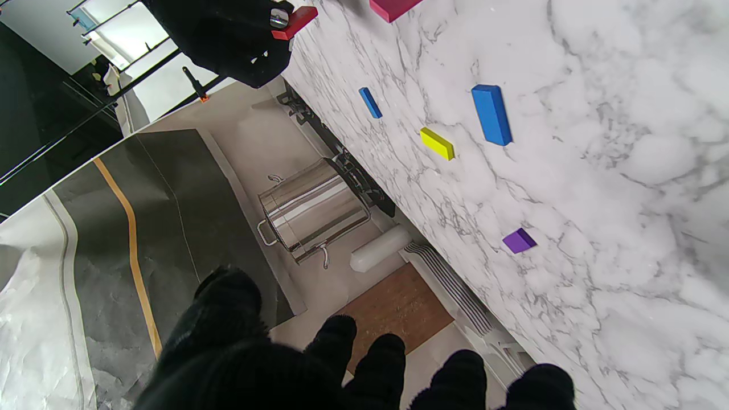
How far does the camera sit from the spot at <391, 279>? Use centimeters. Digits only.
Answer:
73.4
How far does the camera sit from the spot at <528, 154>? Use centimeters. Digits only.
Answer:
21.7
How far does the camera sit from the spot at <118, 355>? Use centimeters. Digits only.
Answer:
75.2
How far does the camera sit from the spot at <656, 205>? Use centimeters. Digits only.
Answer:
15.5
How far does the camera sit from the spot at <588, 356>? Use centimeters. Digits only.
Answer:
35.3
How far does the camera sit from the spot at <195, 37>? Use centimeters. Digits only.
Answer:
26.9
